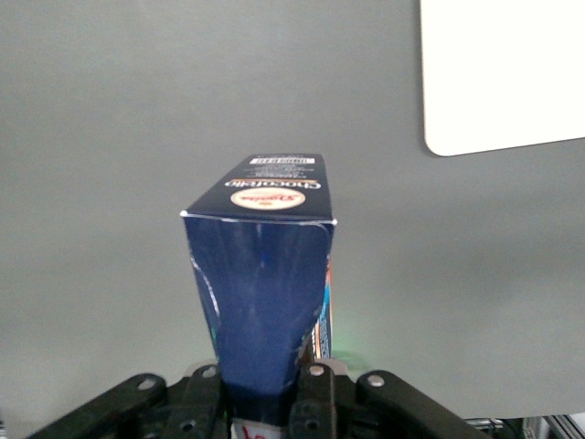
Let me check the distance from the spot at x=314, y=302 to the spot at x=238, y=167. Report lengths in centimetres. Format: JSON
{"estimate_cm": 5.8}
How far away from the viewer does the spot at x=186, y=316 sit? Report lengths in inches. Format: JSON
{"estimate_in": 25.5}
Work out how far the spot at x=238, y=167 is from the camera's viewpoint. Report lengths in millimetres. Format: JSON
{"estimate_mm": 126}
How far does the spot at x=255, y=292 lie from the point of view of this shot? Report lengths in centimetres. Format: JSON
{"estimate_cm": 9.3}
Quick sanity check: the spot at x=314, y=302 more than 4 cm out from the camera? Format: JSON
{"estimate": true}
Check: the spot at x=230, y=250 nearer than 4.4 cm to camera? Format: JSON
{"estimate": false}
